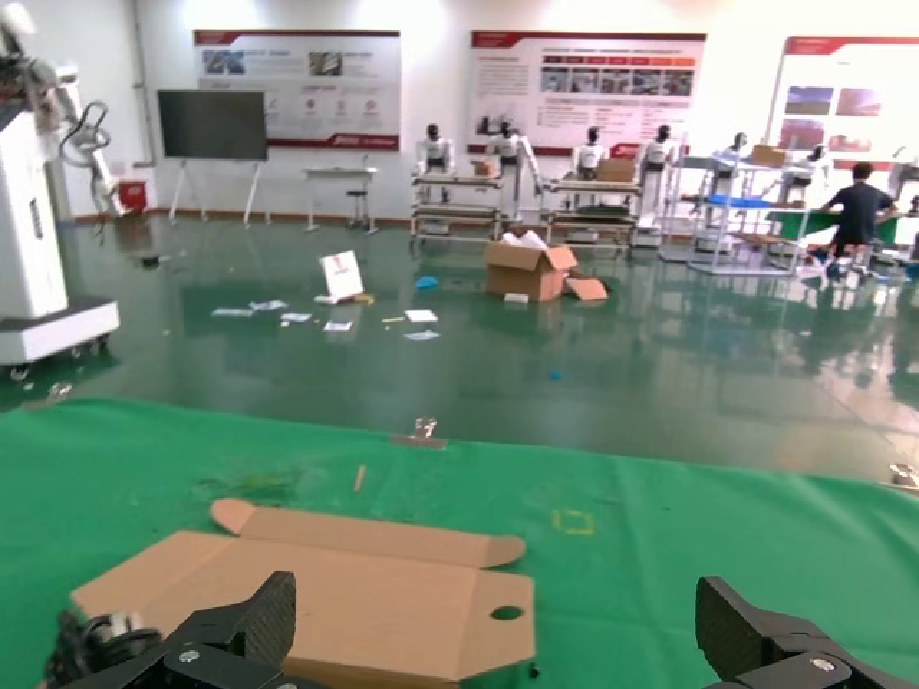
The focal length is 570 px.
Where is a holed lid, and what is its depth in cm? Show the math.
Position in the image: (332, 594)
Opposite edges: (112, 570), (534, 627)
Size in the image = sqrt((534 - 112)**2 + (627 - 570)**2) = 426 px
Physical size ~ 32.3 cm
Distance = focal length * physical size / size in the image = 570 * 32.3 / 426 = 43.2 cm
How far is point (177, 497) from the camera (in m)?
0.58
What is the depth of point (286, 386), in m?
2.81
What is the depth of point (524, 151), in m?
6.39
